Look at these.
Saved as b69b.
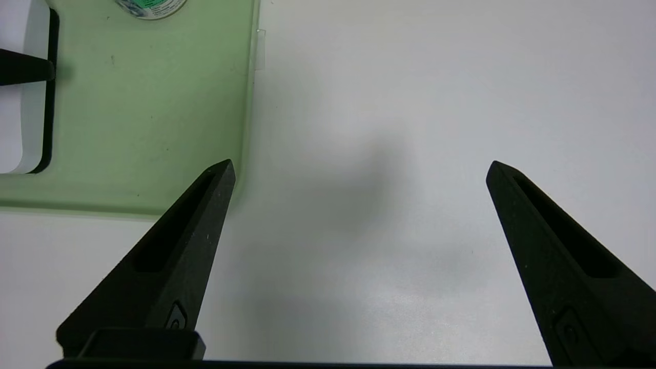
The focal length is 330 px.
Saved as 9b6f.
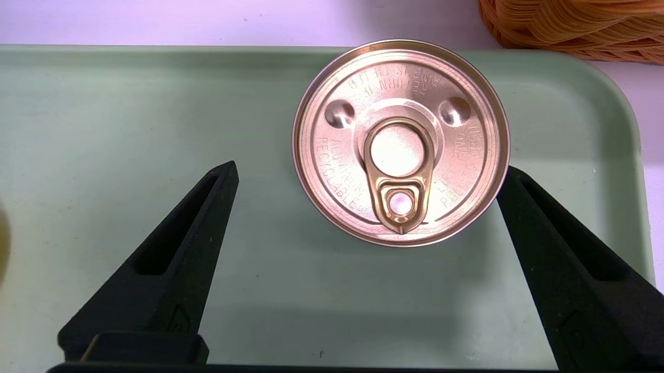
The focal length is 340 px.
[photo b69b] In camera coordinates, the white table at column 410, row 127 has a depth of 24 centimetres.
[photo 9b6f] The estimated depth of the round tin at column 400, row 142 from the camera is 11 centimetres.
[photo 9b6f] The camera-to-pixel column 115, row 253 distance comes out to 15 centimetres.
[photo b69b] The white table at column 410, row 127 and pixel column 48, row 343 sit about 28 centimetres from each other.
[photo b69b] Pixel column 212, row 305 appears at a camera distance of 22 centimetres.
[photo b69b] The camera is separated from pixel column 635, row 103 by 24 centimetres.
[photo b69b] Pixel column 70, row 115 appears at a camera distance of 24 centimetres.
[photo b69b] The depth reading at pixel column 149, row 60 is 24 centimetres.
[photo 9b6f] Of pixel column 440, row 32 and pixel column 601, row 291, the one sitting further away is pixel column 440, row 32.
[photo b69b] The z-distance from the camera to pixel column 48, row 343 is 22 centimetres.
